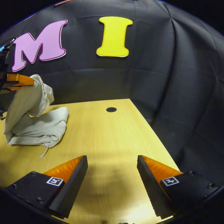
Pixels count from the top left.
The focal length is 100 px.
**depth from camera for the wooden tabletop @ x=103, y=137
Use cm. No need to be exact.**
34 cm

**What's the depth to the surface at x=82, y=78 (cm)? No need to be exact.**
50 cm

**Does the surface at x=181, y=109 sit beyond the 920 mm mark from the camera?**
No

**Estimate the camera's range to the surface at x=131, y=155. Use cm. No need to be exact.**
27 cm

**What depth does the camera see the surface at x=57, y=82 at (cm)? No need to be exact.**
48 cm

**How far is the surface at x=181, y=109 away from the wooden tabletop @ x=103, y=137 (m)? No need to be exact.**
0.47 m

